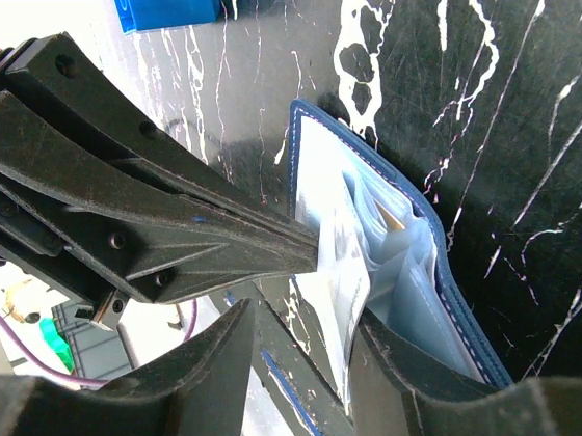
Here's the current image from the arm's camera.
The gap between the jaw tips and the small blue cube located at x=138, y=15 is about 145 mm.
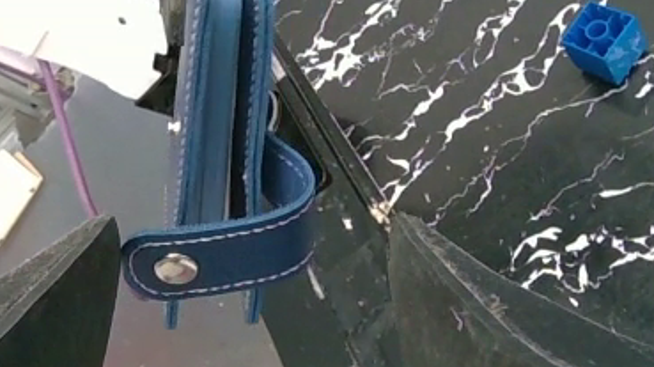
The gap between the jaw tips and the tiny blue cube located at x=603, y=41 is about 361 mm.
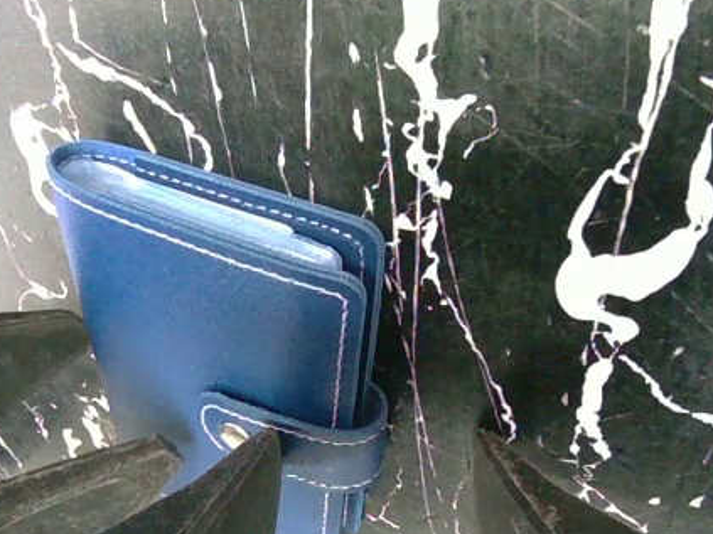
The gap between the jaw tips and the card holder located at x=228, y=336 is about 40 mm.
